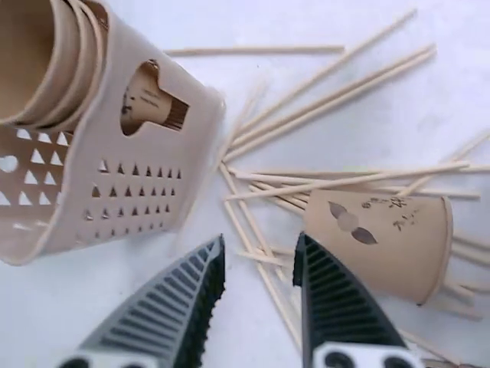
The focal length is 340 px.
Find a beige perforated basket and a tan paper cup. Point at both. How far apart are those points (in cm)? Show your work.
Beige perforated basket: pixel (97, 184), depth: about 20.8 cm
Tan paper cup: pixel (40, 37), depth: about 20.7 cm
Offset in the image plane: about 9.4 cm
Depth offset = 20.8 - 20.7 = 0.1 cm
Straight-line distance = sqrt(offset in the image plane^2 + depth offset^2) = sqrt(9.4^2 + 0.1^2) = 9.4 cm
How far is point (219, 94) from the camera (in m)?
0.33
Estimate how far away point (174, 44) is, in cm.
34.7
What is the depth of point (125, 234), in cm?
25.3
